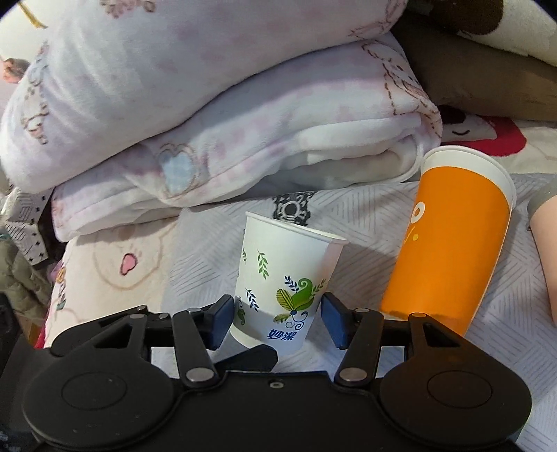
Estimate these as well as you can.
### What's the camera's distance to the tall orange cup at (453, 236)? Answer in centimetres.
12.7

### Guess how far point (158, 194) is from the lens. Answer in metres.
0.286

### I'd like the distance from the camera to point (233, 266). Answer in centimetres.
25.8

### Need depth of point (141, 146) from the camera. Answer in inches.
11.2

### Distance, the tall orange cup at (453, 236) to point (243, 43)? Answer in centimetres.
18.9

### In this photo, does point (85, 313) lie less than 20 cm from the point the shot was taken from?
No.

